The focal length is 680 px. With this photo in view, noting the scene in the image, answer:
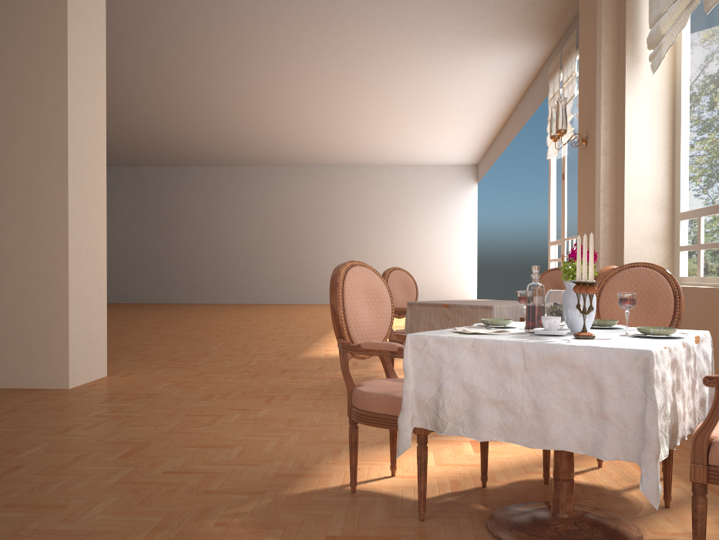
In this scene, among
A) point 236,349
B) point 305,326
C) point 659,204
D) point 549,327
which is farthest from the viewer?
point 305,326

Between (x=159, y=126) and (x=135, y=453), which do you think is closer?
(x=135, y=453)

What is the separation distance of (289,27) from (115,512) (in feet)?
24.3

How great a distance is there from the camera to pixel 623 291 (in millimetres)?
3049

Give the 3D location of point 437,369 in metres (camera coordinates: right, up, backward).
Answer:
(0.25, -0.32, -2.16)

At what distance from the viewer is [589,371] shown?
1865mm

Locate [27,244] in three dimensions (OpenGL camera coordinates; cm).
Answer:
(-251, 19, -521)

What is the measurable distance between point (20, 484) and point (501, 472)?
6.67ft

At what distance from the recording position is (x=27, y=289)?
5206mm

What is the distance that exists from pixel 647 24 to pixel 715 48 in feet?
2.52

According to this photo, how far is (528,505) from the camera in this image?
2492mm

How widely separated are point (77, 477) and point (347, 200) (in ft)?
56.1

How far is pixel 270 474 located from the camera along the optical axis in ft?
9.75

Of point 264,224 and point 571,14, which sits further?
point 264,224

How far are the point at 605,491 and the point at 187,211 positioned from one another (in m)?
18.5

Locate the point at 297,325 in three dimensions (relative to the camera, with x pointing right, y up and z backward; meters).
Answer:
(-1.05, -0.94, -11.66)

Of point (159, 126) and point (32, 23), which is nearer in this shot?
point (32, 23)

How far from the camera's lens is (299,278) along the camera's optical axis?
19.8 m

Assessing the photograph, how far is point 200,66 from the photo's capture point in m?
10.5

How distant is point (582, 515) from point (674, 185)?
3.36 m

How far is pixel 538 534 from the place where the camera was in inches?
86.1

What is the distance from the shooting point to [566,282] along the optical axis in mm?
2251

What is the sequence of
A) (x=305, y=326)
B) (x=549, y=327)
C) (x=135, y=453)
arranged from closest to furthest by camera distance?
(x=549, y=327)
(x=135, y=453)
(x=305, y=326)
